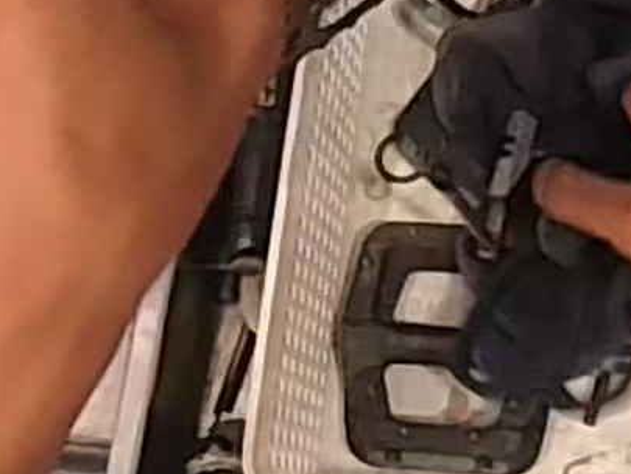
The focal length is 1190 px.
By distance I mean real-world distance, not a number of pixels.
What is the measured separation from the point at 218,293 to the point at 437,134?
130mm

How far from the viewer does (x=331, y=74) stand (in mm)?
527

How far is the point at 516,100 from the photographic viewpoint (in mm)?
524

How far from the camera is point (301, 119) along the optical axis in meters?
0.501

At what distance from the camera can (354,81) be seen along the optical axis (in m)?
0.550

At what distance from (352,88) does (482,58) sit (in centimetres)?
6.1

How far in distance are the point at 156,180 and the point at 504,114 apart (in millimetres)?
327

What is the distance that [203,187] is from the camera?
23.8cm

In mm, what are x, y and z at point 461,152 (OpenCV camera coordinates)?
(66, -38, 537)

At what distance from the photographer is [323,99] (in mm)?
523

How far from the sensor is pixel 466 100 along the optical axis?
21.06 inches

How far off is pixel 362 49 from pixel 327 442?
0.609ft

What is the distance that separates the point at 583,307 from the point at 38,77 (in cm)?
31.6

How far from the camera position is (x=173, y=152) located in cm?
22.6

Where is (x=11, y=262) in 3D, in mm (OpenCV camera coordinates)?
(-55, 5, 229)

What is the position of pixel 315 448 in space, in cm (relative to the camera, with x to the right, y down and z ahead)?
(0.0, 9.2, 52.1)

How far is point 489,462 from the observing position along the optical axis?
501 millimetres
